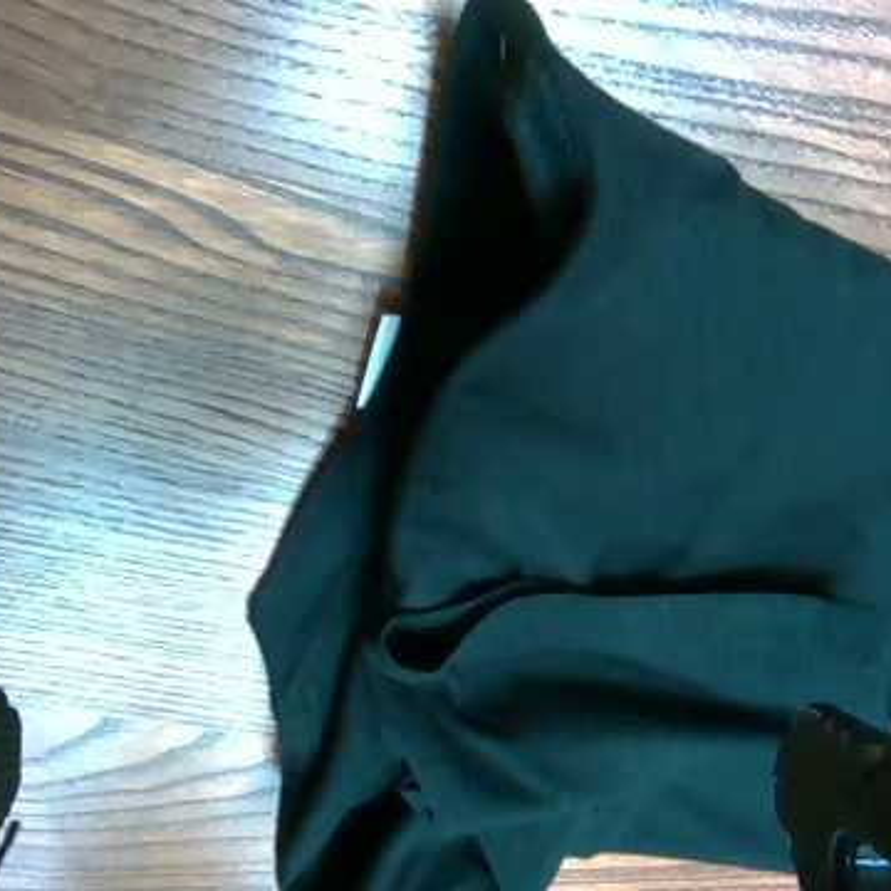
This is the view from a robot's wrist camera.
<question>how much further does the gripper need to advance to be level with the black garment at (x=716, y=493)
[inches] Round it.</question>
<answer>roughly 5 in</answer>
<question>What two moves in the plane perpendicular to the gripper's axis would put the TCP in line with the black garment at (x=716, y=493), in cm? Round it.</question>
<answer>9 cm right, 4 cm down</answer>
